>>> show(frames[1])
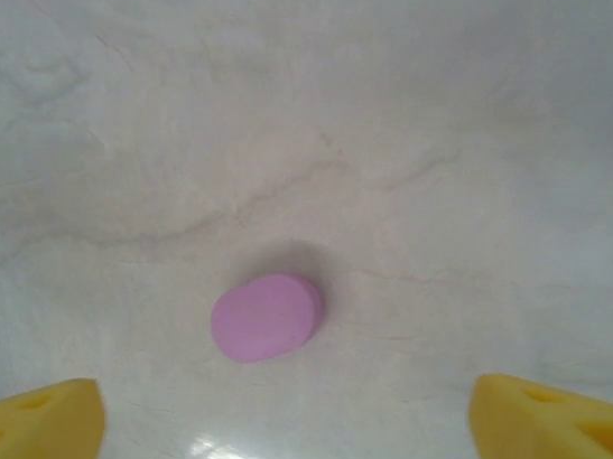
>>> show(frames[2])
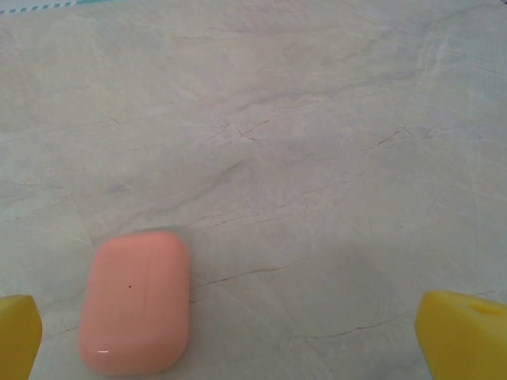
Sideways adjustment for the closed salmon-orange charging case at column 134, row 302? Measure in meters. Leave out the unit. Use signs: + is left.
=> +0.036
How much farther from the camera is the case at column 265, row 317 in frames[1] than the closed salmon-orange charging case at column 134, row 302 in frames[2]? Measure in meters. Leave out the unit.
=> 0.076
